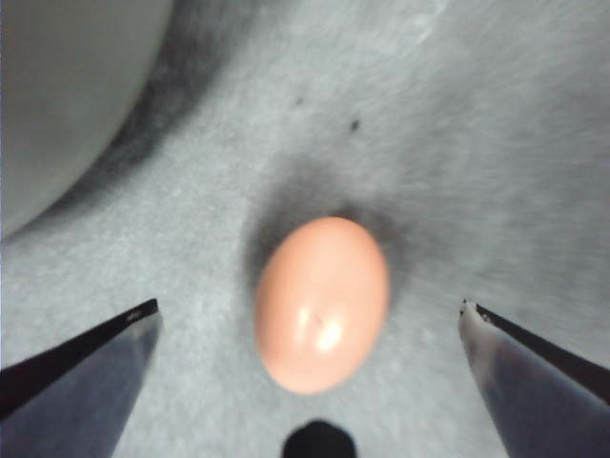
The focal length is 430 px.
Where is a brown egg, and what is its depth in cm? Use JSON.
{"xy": [322, 295], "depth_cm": 13.9}
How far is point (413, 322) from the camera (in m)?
0.167
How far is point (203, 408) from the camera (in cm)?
17.3
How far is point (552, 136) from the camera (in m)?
0.166
